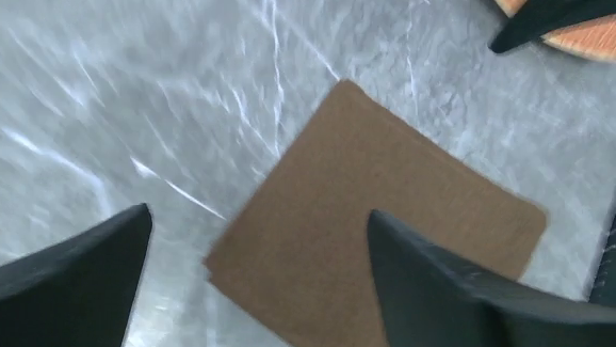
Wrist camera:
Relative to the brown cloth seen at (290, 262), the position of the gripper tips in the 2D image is higher.
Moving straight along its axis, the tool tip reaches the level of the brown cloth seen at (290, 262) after 3 inches.
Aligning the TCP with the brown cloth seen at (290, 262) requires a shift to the right.
